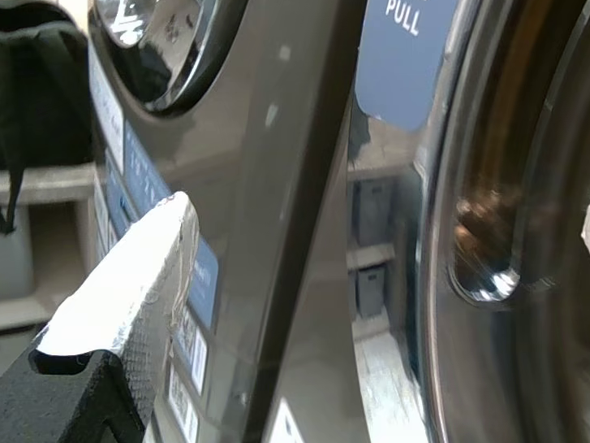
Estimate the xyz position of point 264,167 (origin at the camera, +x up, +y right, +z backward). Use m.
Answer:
(0.043, -0.023, -0.431)

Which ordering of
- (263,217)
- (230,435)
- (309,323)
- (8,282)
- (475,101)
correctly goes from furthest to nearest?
(8,282) > (230,435) > (263,217) > (309,323) > (475,101)

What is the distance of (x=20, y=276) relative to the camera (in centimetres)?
136.5

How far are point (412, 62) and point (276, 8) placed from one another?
0.746 ft

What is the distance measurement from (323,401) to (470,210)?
0.178 meters

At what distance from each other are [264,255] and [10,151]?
2.713ft

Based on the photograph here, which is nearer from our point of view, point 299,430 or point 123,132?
point 299,430

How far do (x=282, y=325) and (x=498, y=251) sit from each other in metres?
0.329

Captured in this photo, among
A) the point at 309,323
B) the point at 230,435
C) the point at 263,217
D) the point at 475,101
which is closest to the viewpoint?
the point at 475,101

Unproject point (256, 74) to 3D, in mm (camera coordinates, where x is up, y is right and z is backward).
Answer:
(112, -28, -407)

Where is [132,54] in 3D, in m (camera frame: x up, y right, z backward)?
(0.187, -0.180, -0.612)

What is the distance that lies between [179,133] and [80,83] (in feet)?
2.161

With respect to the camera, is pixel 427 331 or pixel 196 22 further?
pixel 196 22

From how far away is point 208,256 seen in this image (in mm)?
512

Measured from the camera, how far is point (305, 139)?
1.335ft

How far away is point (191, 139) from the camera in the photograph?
1.657 feet

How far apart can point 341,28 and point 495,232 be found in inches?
8.85

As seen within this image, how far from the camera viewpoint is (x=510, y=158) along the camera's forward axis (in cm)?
18.6

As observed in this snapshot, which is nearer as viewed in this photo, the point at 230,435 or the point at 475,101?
the point at 475,101

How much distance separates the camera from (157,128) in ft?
1.891

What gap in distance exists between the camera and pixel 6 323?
1.376 metres

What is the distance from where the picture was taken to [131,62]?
2.039 feet

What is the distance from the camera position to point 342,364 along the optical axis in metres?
0.290
